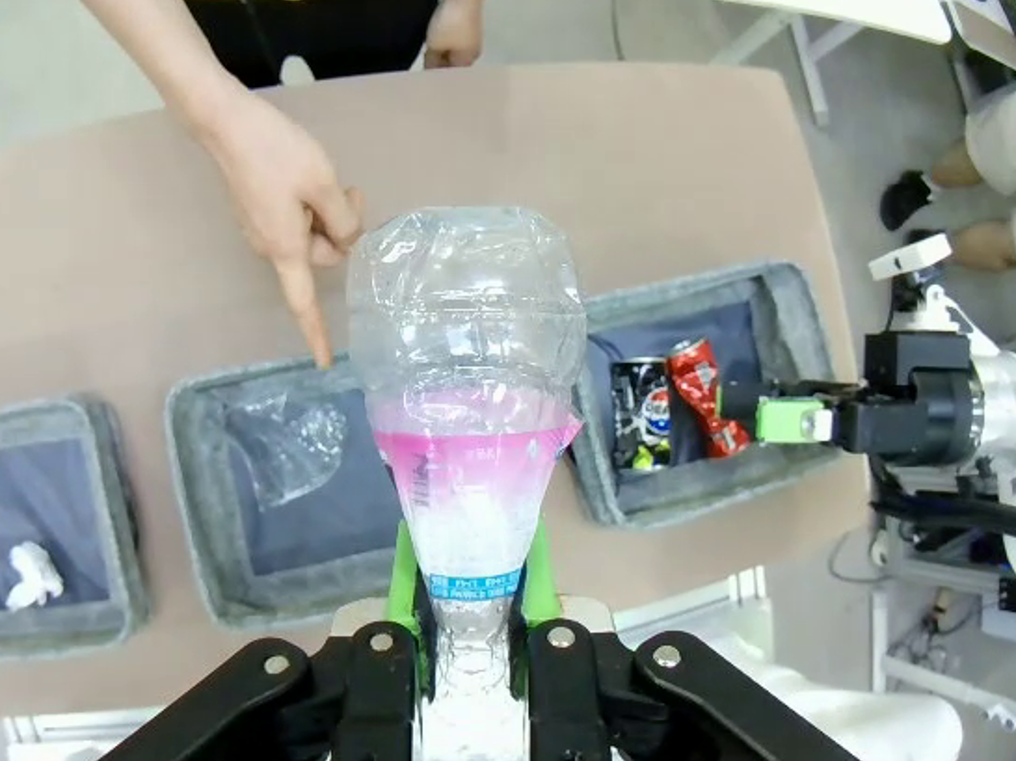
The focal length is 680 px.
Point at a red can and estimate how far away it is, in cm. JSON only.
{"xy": [693, 369], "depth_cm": 64.6}
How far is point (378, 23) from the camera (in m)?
0.67
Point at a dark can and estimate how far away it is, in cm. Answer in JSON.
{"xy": [639, 378], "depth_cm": 64.0}
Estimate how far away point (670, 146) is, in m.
0.71
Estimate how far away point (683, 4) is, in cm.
175.1
